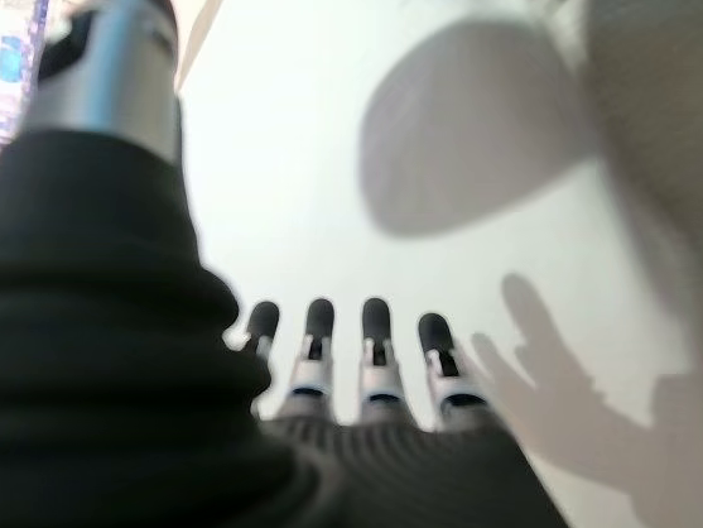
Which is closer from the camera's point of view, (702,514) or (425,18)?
(702,514)

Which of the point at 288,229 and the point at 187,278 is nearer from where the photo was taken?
the point at 187,278

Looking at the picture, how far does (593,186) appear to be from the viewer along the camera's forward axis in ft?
0.932

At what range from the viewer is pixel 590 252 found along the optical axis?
0.278 metres

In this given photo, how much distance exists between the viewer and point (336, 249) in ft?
1.266

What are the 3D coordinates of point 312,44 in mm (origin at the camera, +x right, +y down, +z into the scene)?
(-47, -262, 456)

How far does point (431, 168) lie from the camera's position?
332 mm

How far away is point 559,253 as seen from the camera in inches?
11.12

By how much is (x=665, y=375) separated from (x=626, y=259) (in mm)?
74

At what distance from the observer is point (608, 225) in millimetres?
278

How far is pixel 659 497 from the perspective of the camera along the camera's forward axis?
25.6 cm

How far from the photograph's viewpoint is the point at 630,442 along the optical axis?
26.2 centimetres

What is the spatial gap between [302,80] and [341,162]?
0.461ft

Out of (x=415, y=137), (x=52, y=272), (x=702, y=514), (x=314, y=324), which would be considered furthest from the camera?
(x=415, y=137)

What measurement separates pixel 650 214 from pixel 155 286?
313 mm

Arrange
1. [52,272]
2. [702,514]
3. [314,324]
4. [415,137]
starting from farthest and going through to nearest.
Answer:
[415,137]
[702,514]
[314,324]
[52,272]

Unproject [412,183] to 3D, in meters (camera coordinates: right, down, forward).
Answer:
(0.052, -0.071, 0.341)

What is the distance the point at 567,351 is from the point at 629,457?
0.224 ft

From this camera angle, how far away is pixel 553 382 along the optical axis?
0.275 metres

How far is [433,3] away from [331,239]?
23.3 cm

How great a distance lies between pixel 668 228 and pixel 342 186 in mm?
251

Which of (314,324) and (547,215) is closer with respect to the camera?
(314,324)

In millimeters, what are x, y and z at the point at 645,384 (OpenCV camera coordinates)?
(180, 73, 263)
